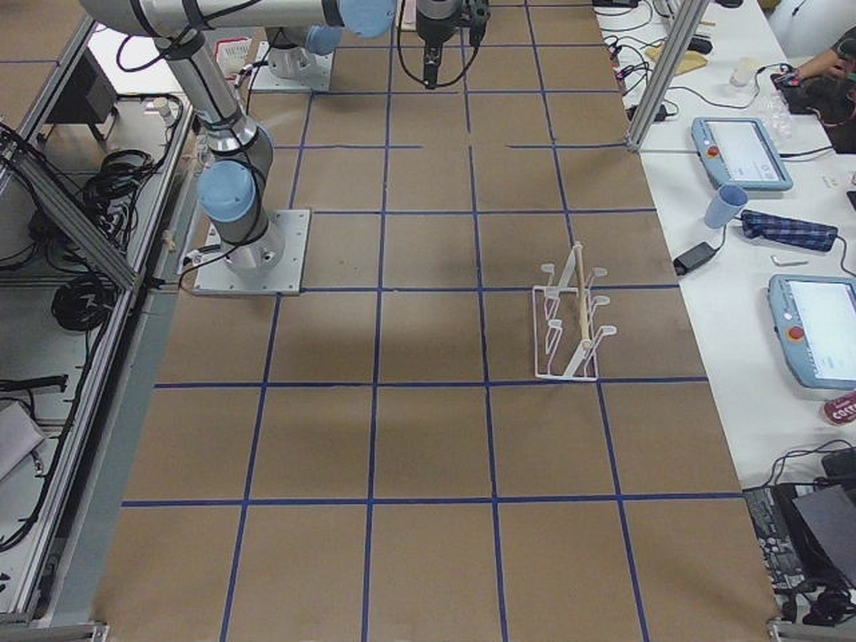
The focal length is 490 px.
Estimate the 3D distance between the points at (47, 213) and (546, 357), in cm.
162.3
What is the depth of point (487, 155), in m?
1.399
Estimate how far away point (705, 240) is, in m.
1.331
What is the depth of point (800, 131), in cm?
154.2
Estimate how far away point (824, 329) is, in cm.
117.0
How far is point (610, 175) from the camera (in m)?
1.354
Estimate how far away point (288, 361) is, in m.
1.089
